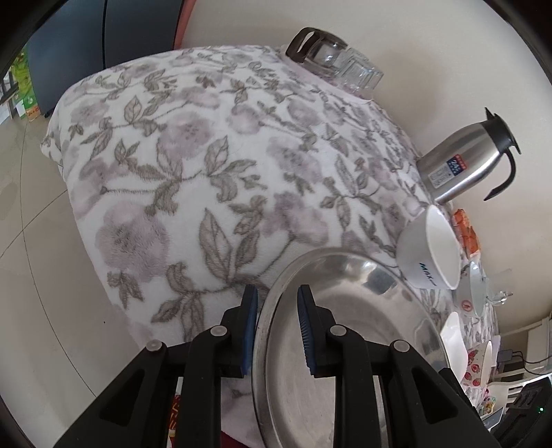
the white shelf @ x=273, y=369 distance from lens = No white shelf visible
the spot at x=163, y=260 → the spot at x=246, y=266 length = 6.9 cm
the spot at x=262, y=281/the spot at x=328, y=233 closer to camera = The spot at x=262, y=281
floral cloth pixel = x=193, y=165
